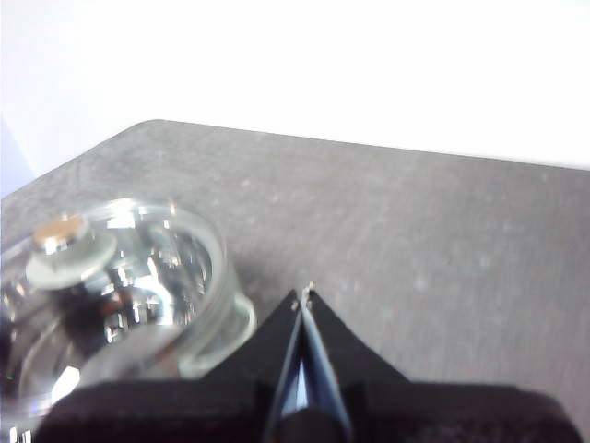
Query: Okay, the spot at pixel x=111, y=94 versus the spot at pixel x=402, y=249: which one's closer to the camera?
Result: That would be the spot at pixel x=402, y=249.
Query: Between the spot at pixel x=242, y=245 and the spot at pixel x=221, y=280, which is further from where the shot was taken?
Result: The spot at pixel x=242, y=245.
Query: how far away is the spot at pixel x=242, y=245 from the spot at pixel x=111, y=94
Report lengths in millimeters. A rough figure will do.
Result: About 700 millimeters apart.
Query: Identify whichever of the spot at pixel x=284, y=393 and the spot at pixel x=479, y=227 lies farther from the camera.
Result: That would be the spot at pixel x=479, y=227.
